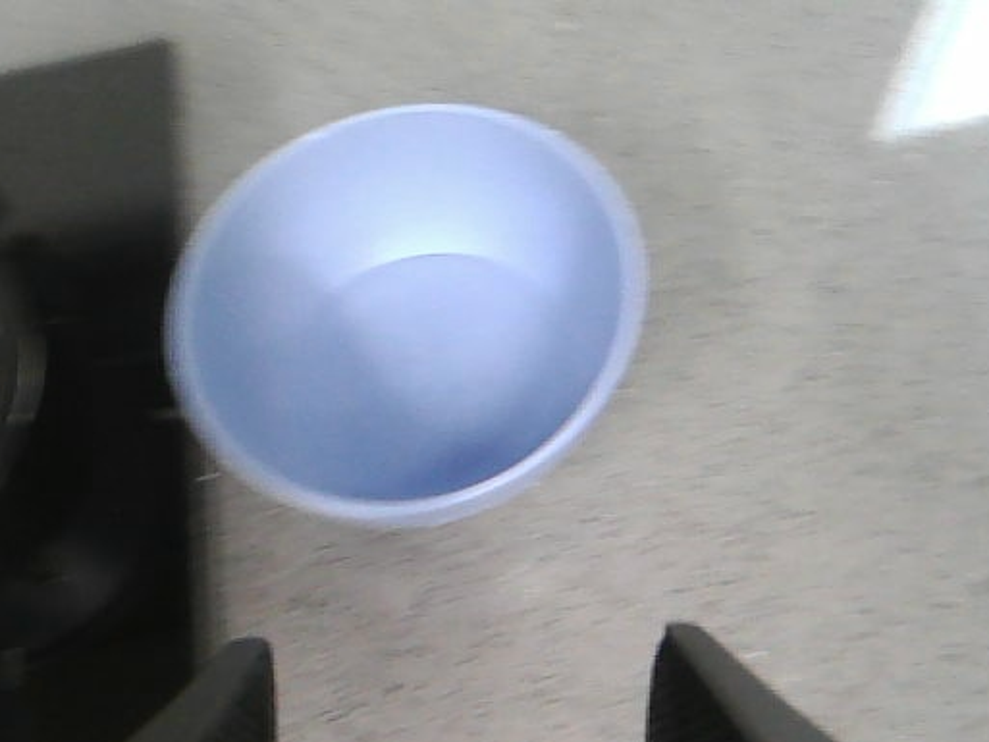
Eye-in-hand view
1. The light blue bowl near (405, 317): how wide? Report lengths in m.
About 0.15m.
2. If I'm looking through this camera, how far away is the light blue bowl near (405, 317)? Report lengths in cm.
Estimated at 37cm.
